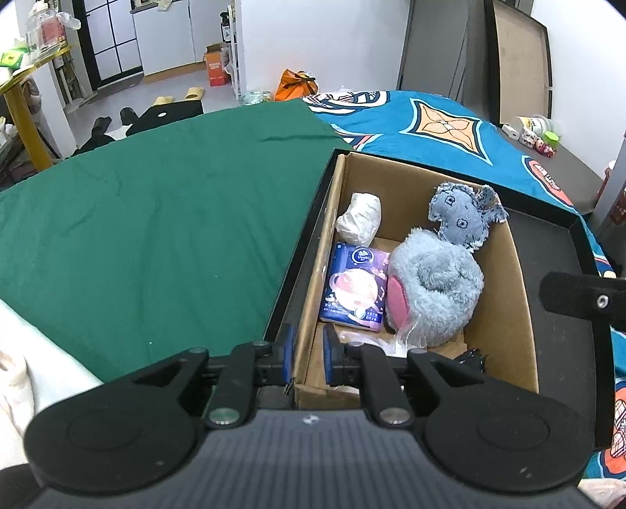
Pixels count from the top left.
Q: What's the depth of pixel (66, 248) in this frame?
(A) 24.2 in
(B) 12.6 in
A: (B) 12.6 in
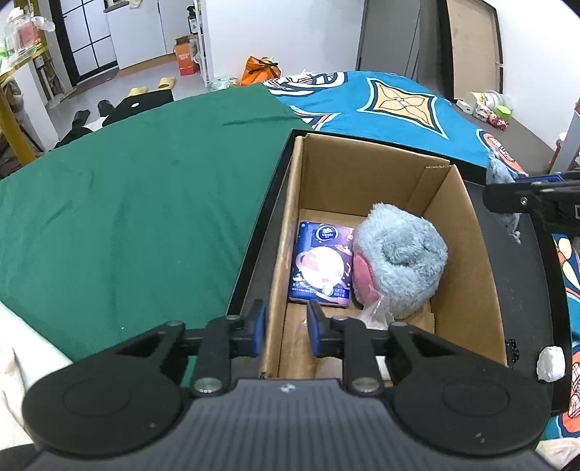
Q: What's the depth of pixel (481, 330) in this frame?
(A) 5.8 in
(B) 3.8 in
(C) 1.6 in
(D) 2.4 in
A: (A) 5.8 in
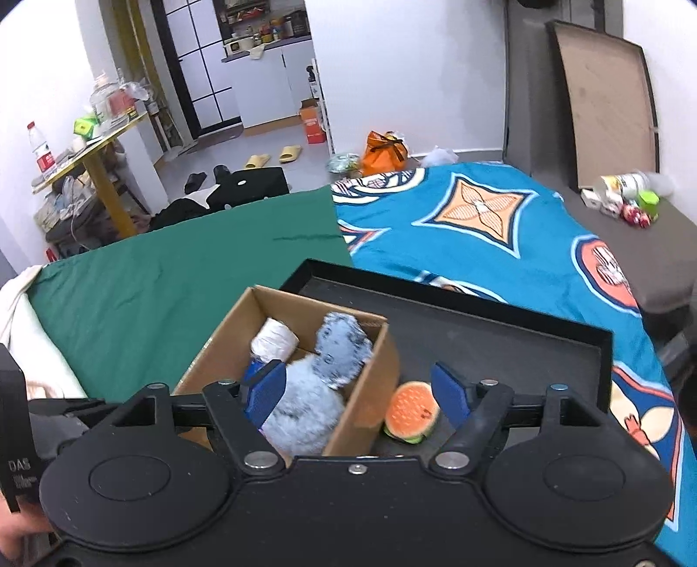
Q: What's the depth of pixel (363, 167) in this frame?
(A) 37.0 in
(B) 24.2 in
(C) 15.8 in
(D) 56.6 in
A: (D) 56.6 in
